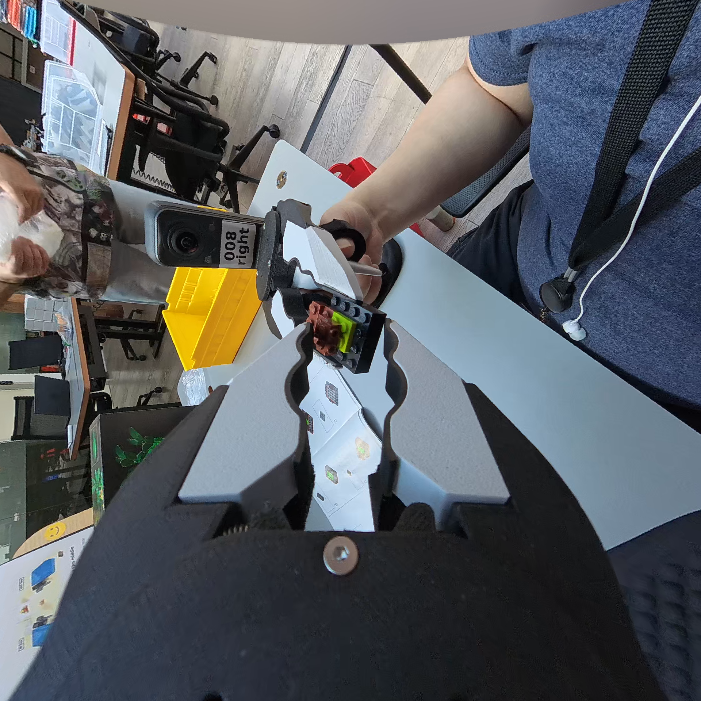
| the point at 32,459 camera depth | 3519 mm |
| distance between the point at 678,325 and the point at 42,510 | 5100 mm |
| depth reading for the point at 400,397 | 97 mm |
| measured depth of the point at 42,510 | 3273 mm |
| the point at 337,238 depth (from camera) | 200 mm |
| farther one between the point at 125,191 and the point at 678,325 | The point at 125,191 |
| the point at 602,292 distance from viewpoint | 236 mm |
